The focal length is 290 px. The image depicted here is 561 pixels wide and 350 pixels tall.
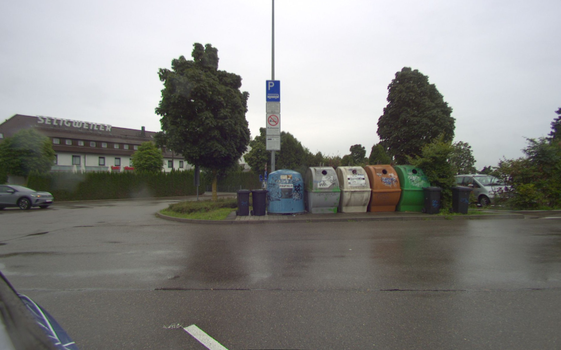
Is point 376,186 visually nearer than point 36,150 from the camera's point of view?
Yes

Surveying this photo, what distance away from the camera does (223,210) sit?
12.2 m

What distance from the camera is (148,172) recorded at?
35144 millimetres

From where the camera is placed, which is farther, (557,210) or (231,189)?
(231,189)

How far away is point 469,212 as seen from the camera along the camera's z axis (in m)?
9.67

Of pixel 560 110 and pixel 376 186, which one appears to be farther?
pixel 560 110

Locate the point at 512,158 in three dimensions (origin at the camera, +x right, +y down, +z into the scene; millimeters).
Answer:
(10057, -658, 12422)

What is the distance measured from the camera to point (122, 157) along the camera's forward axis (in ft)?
177

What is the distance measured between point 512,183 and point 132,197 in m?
32.8

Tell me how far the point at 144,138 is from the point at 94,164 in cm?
1266

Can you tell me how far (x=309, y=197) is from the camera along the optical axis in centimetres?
1079

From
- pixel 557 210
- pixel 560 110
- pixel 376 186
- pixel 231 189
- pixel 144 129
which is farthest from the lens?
pixel 144 129

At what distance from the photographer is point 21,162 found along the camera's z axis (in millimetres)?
30314

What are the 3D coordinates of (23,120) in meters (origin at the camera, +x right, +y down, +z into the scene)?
(-40.71, -8.40, 46.92)

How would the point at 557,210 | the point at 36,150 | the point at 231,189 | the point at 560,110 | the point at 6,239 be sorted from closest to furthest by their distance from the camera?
the point at 6,239
the point at 557,210
the point at 36,150
the point at 231,189
the point at 560,110

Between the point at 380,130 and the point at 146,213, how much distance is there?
12541 mm

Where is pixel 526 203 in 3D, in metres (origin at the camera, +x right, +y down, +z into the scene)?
(10.01, 1.16, 11.68)

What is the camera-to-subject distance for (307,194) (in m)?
11.2

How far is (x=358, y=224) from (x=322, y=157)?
12.0ft

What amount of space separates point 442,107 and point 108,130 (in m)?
57.6

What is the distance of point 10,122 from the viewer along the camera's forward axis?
45.2 meters

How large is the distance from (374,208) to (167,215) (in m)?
7.82

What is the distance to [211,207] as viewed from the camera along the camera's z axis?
11.9 metres
